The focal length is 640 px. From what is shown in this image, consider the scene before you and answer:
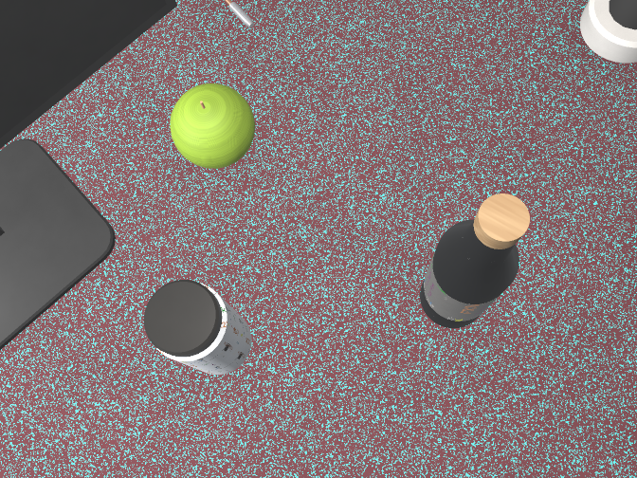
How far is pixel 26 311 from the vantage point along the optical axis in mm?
617

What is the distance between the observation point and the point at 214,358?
505 mm

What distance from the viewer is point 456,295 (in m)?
0.475

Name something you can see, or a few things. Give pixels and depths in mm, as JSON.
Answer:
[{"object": "plug", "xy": [240, 13], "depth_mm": 700}, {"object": "bottle", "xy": [474, 263], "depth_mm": 433}, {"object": "jar", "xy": [197, 327], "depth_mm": 469}]

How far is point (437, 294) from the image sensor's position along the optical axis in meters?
0.513

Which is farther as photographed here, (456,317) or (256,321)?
(256,321)

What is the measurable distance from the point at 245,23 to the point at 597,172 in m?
0.396

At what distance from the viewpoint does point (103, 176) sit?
2.177 feet

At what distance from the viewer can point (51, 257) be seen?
0.631m

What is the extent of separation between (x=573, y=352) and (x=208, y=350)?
0.328 metres

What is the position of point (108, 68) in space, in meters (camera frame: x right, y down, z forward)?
(-0.229, -0.186, 0.701)

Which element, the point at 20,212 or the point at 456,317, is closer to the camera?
the point at 456,317

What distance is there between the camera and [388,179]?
642mm

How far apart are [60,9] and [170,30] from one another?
238 millimetres

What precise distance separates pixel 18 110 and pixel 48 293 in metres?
0.186

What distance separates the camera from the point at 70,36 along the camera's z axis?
0.506 meters

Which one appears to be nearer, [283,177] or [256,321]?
[256,321]

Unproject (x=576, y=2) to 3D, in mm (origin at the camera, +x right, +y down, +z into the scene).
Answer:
(274, -251, 686)
